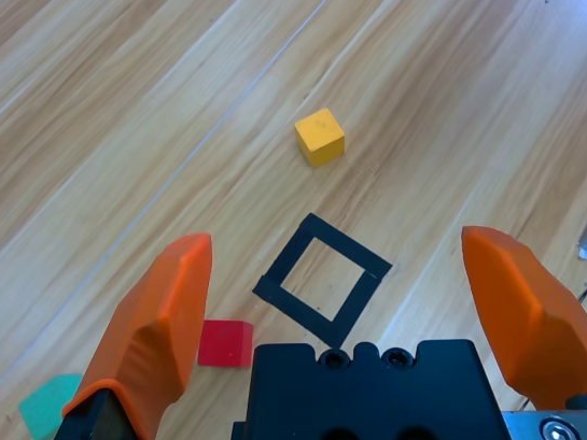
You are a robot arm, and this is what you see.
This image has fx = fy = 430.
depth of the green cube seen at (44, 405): 15in
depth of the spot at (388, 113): 19in
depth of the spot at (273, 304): 17in
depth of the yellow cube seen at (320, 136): 17in
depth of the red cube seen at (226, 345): 15in
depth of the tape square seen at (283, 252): 17in
